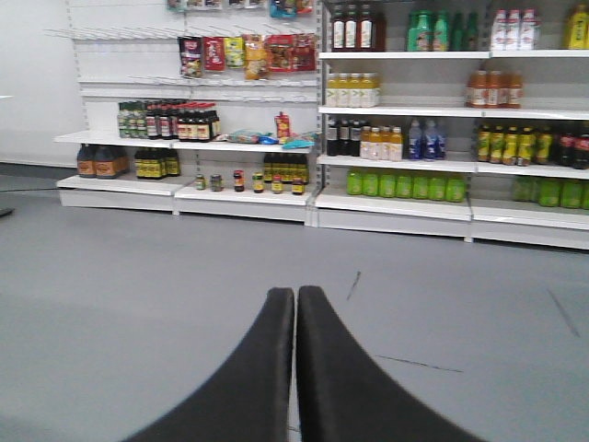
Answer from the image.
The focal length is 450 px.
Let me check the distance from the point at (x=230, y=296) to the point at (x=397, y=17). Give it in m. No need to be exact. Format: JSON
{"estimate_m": 1.8}

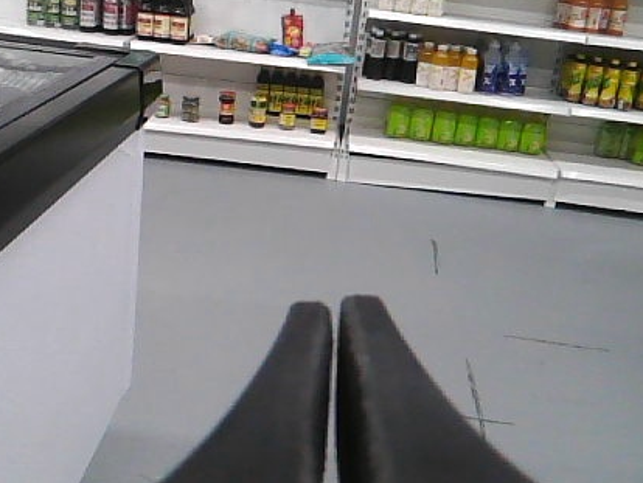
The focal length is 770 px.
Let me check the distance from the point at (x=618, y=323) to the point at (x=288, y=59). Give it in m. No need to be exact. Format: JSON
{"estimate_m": 1.6}

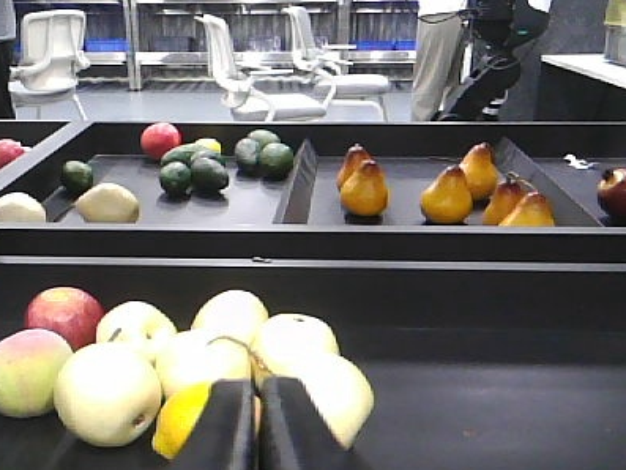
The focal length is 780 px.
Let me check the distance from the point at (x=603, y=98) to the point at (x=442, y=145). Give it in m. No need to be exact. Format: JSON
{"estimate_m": 1.5}

